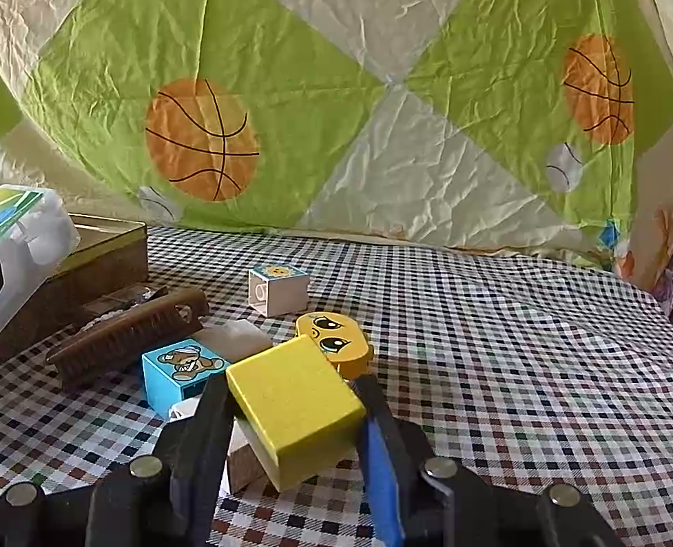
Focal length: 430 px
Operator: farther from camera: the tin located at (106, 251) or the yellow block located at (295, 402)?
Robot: The tin
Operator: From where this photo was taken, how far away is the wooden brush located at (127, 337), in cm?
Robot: Roughly 21.2 cm
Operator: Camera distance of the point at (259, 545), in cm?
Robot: Roughly 13.1 cm
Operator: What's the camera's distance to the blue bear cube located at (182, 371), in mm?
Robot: Roughly 185 mm
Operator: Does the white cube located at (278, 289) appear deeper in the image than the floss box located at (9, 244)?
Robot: Yes
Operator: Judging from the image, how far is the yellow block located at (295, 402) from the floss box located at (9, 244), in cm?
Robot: Roughly 10.5 cm
